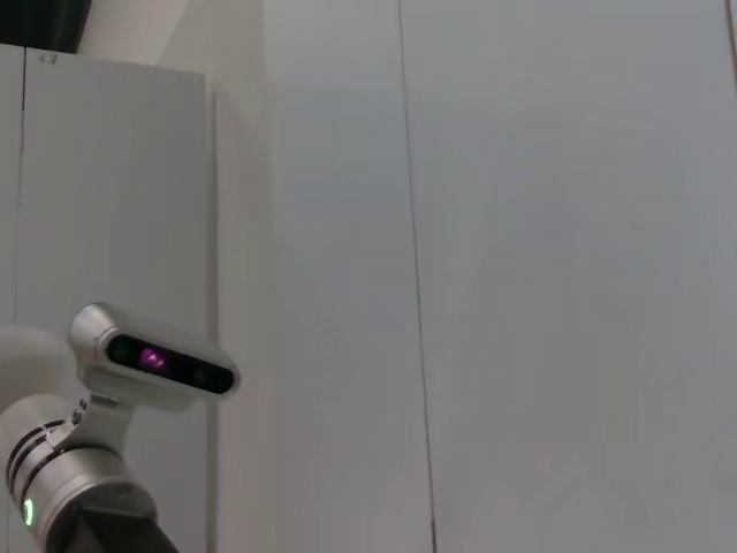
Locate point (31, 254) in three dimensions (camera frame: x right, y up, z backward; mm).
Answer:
(-685, 49, -1397)

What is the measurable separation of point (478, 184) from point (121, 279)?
3.308ft

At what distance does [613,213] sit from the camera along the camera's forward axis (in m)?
0.490

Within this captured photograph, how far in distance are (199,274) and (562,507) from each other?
3.444 feet

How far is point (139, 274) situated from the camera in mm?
1427

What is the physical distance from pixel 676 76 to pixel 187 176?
1.186 meters

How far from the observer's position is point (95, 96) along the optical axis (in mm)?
1450

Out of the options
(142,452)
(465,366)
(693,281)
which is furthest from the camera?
(142,452)

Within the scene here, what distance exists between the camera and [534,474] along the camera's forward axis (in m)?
0.576

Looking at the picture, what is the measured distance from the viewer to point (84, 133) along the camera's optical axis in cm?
143.9

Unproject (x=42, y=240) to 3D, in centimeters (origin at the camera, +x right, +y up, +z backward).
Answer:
(-66.8, 7.7, -140.4)

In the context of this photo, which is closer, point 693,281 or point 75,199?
point 693,281

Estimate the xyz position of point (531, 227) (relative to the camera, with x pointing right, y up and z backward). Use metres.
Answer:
(0.125, 0.042, -0.563)

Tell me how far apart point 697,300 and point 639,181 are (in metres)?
0.086

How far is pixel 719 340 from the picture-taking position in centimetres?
43.0

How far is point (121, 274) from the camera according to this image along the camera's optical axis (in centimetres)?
142.1

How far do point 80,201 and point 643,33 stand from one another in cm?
124.0

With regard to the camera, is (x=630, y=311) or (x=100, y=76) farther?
(x=100, y=76)

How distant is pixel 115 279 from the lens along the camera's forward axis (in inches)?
55.82

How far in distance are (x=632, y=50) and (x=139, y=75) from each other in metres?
1.236

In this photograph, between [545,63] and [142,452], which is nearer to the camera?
[545,63]

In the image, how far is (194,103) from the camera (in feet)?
4.871

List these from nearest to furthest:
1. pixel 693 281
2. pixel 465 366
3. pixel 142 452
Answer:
pixel 693 281 < pixel 465 366 < pixel 142 452
